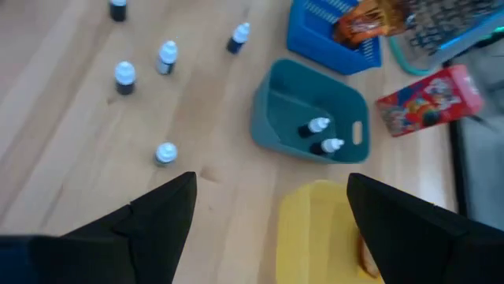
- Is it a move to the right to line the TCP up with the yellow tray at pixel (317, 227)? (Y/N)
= Y
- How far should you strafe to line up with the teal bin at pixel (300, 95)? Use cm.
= right 5.9
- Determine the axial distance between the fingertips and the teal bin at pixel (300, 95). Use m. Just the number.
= 0.265
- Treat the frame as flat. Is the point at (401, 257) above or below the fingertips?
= below
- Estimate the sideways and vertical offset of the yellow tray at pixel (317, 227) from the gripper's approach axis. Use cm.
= right 7.6, then down 16.5
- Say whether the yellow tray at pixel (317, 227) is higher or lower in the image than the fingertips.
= lower
